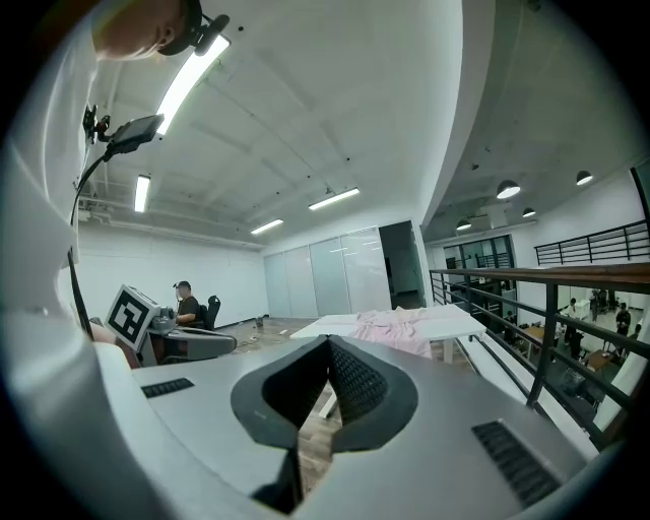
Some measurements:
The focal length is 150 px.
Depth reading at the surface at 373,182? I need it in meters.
3.86

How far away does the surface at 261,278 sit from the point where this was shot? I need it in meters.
5.71

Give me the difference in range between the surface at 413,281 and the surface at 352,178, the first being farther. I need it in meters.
2.27

